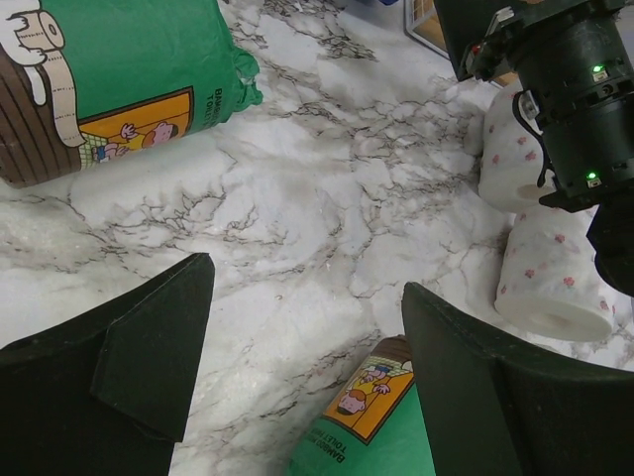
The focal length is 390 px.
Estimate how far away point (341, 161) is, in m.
0.340
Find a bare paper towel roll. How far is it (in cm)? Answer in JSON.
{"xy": [513, 158], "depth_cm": 38.5}
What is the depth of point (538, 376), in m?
0.067
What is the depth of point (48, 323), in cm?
21.2
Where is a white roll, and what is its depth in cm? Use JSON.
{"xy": [553, 295], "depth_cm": 36.6}
